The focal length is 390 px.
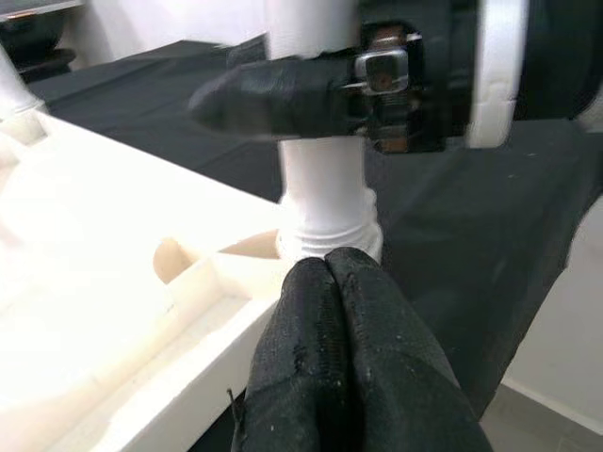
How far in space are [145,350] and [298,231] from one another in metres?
0.102

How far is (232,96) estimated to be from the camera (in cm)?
13.4

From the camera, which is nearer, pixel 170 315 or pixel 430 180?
pixel 170 315

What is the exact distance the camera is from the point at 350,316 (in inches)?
2.69

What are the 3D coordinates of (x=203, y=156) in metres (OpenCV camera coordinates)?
(-0.111, -0.074, 0.417)

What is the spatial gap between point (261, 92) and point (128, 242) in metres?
0.212

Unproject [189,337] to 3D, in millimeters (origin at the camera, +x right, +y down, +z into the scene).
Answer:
(-64, 62, 212)

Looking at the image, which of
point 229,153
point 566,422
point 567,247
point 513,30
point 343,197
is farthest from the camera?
point 566,422

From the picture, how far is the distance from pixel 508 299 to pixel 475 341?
0.040 m

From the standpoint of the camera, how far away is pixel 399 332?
0.207ft

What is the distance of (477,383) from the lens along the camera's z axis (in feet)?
0.670

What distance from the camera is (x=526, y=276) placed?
0.822 ft

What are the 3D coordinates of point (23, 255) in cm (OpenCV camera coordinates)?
(-22.6, 2.5, 30.6)

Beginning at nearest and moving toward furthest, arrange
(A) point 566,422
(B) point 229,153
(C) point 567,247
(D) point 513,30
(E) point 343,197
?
1. (D) point 513,30
2. (E) point 343,197
3. (C) point 567,247
4. (B) point 229,153
5. (A) point 566,422

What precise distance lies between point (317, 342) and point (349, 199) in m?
0.132

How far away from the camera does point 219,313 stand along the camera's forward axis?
0.727 feet

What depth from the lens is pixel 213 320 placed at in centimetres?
21.8

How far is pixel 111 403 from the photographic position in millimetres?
187

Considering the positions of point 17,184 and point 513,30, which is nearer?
point 513,30

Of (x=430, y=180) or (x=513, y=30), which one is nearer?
(x=513, y=30)

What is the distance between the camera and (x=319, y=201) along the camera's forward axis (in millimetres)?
186

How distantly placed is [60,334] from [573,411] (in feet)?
3.158
